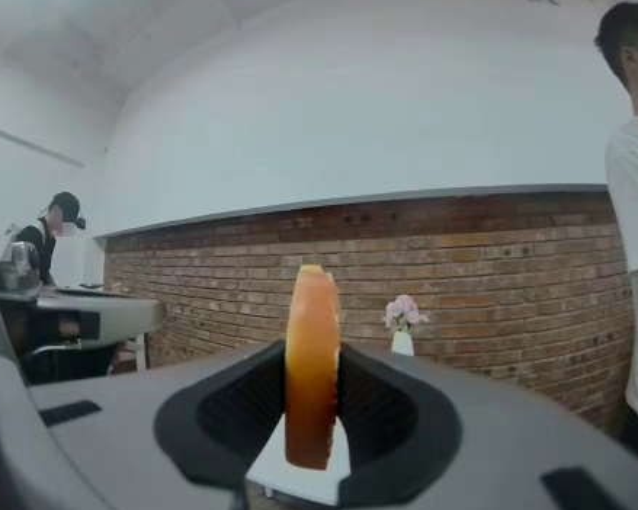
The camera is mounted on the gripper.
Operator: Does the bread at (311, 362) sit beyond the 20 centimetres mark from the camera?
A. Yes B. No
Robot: B. No
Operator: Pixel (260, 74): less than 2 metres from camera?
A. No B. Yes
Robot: B. Yes
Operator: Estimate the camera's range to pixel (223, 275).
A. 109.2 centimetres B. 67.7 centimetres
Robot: A. 109.2 centimetres
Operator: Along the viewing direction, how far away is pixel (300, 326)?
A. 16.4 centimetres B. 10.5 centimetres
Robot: B. 10.5 centimetres
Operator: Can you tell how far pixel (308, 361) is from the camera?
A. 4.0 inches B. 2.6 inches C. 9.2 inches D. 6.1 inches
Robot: A. 4.0 inches
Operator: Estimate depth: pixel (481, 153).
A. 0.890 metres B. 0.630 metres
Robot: B. 0.630 metres
